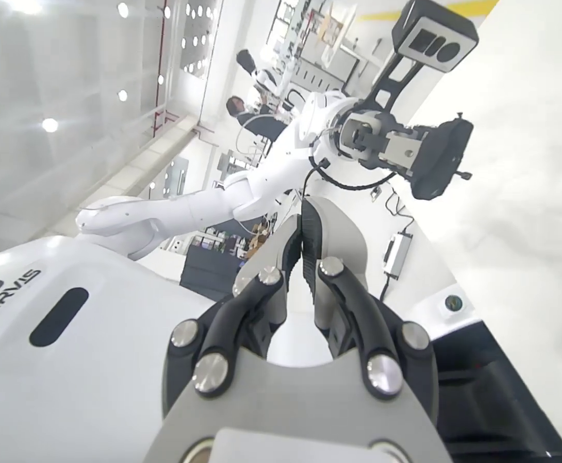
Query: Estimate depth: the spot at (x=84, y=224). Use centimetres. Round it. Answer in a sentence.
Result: From the lens, the spot at (x=84, y=224) is about 46 centimetres away.
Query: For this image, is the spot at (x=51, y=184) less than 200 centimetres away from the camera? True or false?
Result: False
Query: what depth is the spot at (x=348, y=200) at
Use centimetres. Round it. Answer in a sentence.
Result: From the lens, the spot at (x=348, y=200) is about 220 centimetres away.
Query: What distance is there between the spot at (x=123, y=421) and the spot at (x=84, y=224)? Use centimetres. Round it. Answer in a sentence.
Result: The estimated distance from the spot at (x=84, y=224) to the spot at (x=123, y=421) is 34 centimetres.
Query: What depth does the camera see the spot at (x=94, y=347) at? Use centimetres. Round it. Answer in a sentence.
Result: The depth of the spot at (x=94, y=347) is 30 centimetres.
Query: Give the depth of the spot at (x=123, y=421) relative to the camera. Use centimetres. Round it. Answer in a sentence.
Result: The spot at (x=123, y=421) appears at a camera distance of 29 centimetres.
